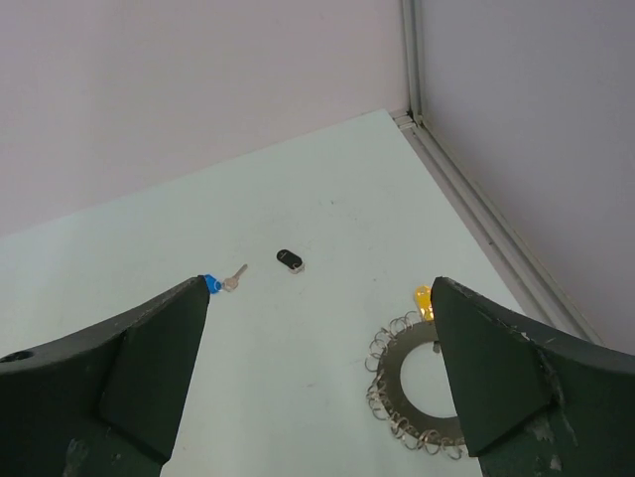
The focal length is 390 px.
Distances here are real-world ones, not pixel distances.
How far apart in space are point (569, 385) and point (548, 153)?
1.515ft

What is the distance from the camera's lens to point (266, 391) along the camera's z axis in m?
0.470

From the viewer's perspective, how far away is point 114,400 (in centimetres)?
8.3

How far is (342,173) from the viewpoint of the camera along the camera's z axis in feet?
2.321

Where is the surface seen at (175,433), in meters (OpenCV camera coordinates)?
(-0.045, 0.059, 0.118)

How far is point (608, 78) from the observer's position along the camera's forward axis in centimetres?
33.6

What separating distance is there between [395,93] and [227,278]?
1.675 ft

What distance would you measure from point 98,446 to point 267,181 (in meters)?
0.683

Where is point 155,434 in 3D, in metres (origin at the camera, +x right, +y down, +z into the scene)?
(-0.045, 0.052, 0.103)

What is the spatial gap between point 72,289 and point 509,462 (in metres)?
0.748

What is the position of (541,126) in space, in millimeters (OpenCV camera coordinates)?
(256, -133, 449)

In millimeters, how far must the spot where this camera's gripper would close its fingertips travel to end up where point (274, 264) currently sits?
458

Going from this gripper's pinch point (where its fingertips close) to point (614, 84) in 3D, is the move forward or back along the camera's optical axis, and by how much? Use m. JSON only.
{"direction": "forward", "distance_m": 0.183}

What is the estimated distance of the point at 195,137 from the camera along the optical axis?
0.777m

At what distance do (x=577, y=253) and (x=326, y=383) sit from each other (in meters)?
0.334

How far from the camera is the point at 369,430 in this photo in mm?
414

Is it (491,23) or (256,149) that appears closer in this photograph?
(491,23)

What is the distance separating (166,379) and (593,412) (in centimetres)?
10.2

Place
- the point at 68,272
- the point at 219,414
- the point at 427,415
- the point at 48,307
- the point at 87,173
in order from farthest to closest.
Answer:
1. the point at 87,173
2. the point at 68,272
3. the point at 48,307
4. the point at 219,414
5. the point at 427,415

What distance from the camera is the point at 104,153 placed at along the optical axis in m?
0.759

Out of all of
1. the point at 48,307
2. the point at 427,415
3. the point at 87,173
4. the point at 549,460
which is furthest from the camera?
the point at 87,173

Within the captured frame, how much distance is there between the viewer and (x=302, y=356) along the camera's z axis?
0.489 m

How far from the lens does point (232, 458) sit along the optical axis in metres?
0.427

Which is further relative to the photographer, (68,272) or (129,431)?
(68,272)

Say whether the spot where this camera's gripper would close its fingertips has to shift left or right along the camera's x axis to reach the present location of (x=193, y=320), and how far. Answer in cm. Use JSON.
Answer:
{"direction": "left", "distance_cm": 4.3}

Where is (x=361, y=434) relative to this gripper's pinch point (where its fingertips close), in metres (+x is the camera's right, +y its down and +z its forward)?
(0.044, 0.191, 0.264)
